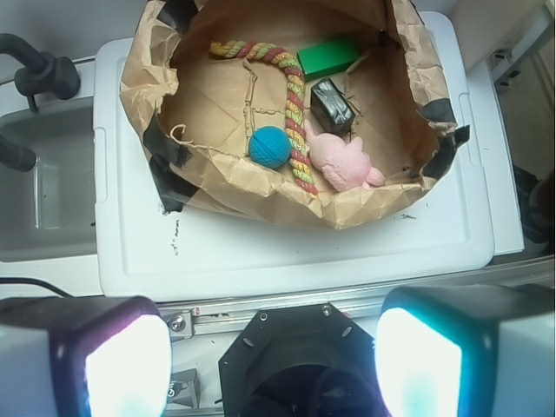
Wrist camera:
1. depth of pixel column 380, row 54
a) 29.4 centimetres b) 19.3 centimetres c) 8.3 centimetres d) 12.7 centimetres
a
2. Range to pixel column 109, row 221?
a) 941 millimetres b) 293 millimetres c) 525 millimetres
b
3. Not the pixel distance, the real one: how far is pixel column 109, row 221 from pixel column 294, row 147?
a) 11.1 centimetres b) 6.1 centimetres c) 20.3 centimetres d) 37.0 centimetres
c
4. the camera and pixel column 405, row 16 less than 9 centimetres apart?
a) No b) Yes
a
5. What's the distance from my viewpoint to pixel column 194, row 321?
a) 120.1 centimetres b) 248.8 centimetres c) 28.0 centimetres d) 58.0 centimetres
c
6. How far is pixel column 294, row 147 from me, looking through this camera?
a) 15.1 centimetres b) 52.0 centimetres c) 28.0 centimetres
c
